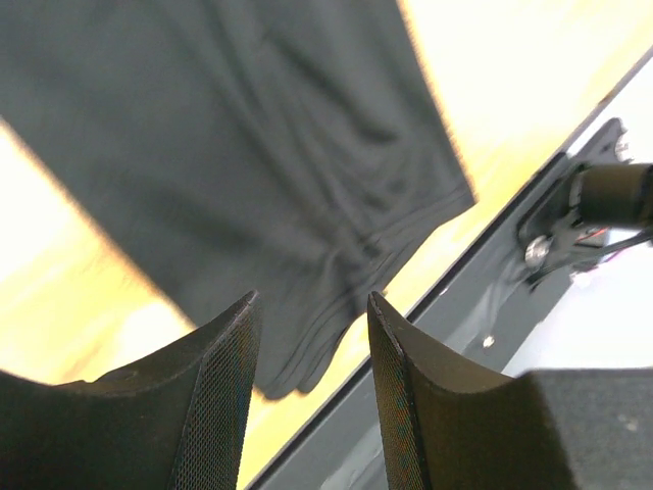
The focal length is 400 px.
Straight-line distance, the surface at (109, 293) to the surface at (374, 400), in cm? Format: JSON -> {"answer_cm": 20.1}
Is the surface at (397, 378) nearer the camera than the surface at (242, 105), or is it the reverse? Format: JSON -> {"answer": "surface at (397, 378)"}
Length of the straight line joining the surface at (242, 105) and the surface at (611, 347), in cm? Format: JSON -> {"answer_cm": 53.4}
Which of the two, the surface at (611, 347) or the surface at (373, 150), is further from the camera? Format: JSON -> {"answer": "surface at (611, 347)"}
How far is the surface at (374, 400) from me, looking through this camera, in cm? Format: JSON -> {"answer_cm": 30.2}
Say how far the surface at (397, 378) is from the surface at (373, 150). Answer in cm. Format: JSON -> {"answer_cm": 20.2}
